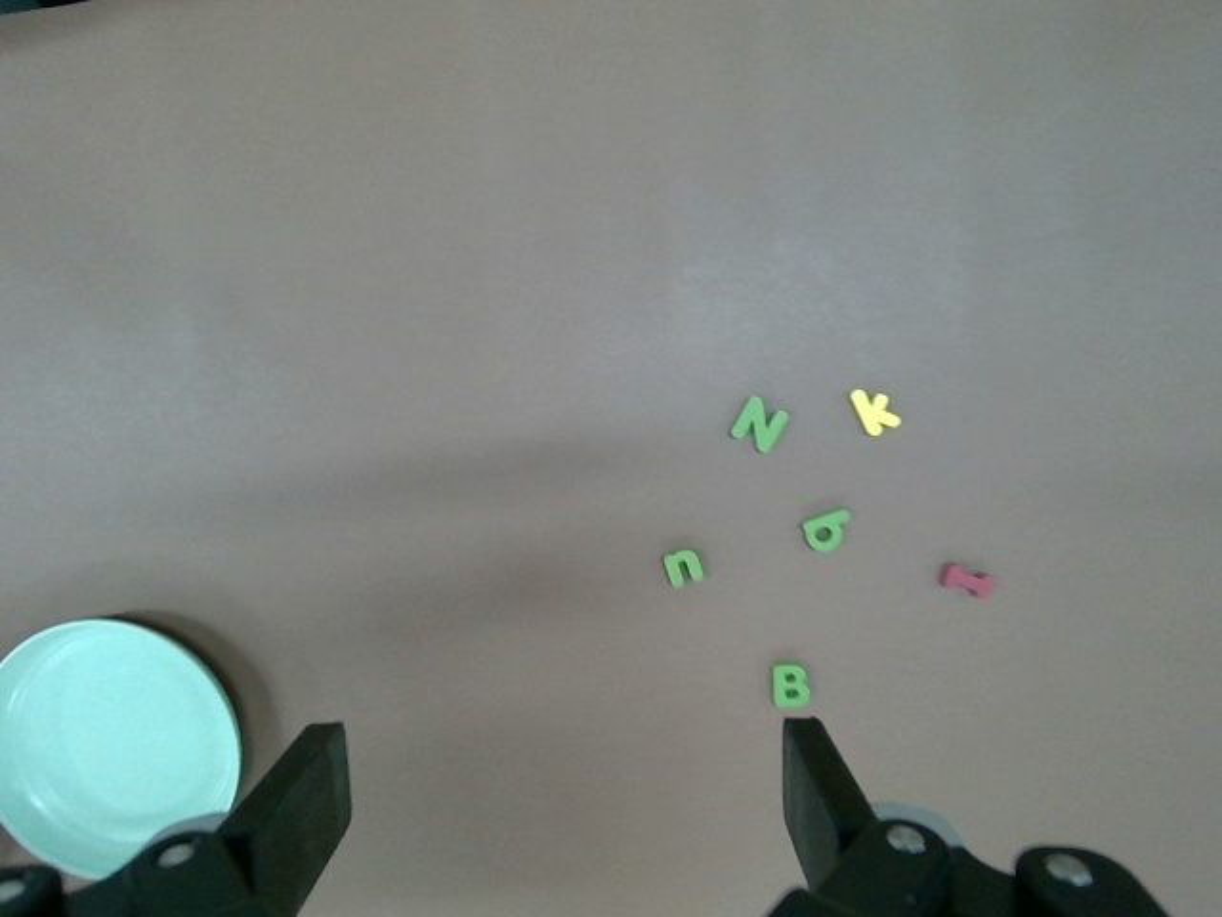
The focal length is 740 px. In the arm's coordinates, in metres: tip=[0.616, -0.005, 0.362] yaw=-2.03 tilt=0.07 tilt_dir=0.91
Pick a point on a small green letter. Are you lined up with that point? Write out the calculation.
Small green letter: at (684, 564)
Spot straight below the gripper: (629, 493)
Gap right in the image ≈ 0.039 m
Gap up in the image ≈ -0.051 m
Image right, in the arm's axes = (cos(yaw), sin(yaw)) = (cos(-2.03), sin(-2.03)) = (-0.443, -0.896)
Image up, in the arm's axes = (-sin(yaw), cos(yaw)) = (0.896, -0.443)
Move = gap right · image right + gap up · image up = 0.039 · (-0.443, -0.896) + (-0.051) · (0.896, -0.443) = (-0.063, -0.012) m
Goal = tip + move = (0.616, -0.005) + (-0.063, -0.012) = (0.553, -0.017) m
Distance to move = √((-0.063)² + (-0.012)²) = 0.064 m
Lined up (within 0.02 m)? 0.064 ≥ 0.02, so no
